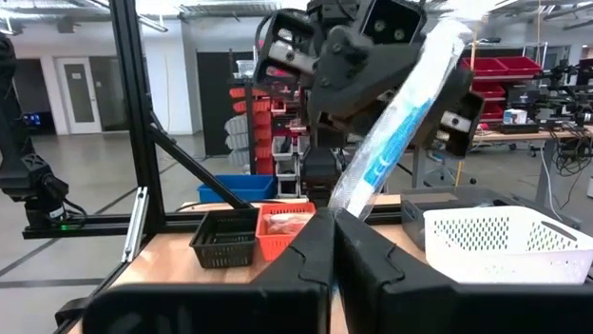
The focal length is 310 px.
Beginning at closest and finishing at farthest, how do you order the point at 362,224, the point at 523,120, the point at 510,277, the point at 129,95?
the point at 362,224, the point at 510,277, the point at 129,95, the point at 523,120

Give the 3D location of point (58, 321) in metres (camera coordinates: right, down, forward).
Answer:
(-0.335, 0.217, 0.431)

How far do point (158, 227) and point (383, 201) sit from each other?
53.4 centimetres

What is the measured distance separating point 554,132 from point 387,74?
2748mm

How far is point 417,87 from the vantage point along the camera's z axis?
0.411ft

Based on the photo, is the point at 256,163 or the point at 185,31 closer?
the point at 256,163

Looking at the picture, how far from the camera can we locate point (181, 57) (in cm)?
489.0

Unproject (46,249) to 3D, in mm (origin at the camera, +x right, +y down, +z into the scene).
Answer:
(-1900, 627, 2323)

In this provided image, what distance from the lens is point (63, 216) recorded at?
692 millimetres

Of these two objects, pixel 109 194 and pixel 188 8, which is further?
pixel 188 8

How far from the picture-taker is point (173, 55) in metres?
4.882

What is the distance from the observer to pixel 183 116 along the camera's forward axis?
5.129 meters

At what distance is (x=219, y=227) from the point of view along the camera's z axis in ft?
2.105

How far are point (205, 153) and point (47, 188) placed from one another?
12.052 feet

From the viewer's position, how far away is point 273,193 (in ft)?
7.756

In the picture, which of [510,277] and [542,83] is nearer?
[510,277]

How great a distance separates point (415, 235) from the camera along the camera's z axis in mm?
576

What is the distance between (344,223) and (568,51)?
225.47 inches

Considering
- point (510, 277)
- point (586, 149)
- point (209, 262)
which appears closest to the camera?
point (510, 277)

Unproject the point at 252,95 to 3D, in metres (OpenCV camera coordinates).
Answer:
(-0.371, -0.600, 2.586)

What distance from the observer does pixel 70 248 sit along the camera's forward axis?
2.334 meters

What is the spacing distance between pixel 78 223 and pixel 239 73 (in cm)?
223.7

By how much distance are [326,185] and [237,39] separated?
15.586ft
